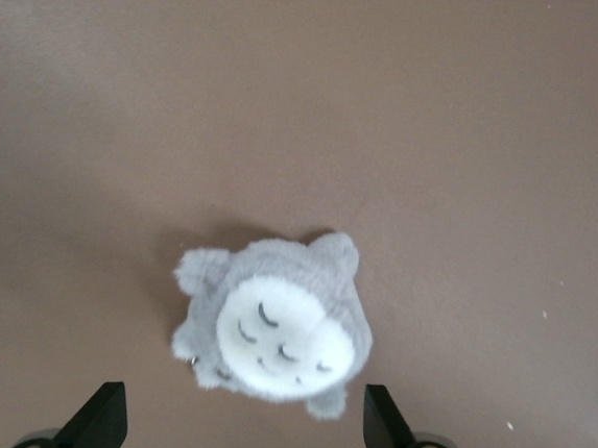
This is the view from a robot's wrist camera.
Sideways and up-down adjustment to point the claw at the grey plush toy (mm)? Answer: right by 12 and up by 30
